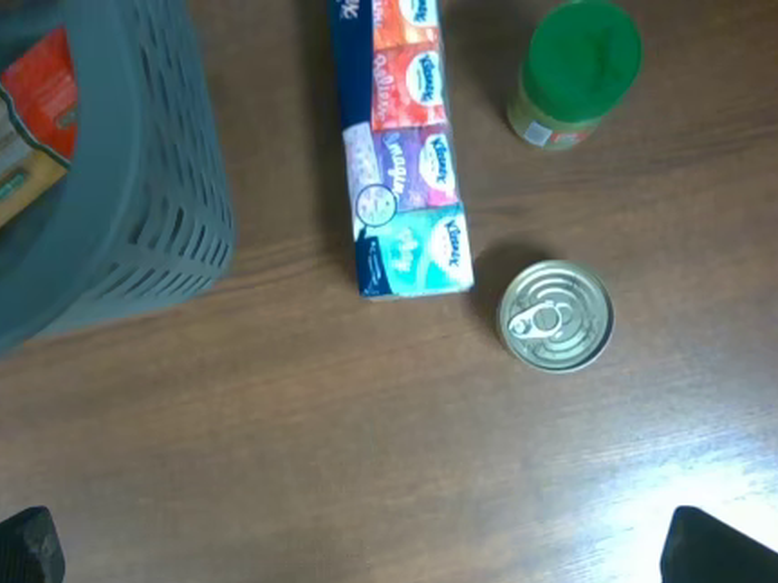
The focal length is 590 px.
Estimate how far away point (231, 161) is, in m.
0.446
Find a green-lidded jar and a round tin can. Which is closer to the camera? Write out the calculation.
Green-lidded jar: at (583, 60), depth ≈ 34.6 cm
Round tin can: at (556, 314), depth ≈ 39.5 cm
Compare the depths: 34.6 < 39.5
Closer to the camera: green-lidded jar
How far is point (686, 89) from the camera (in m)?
0.422
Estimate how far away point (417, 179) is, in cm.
37.6
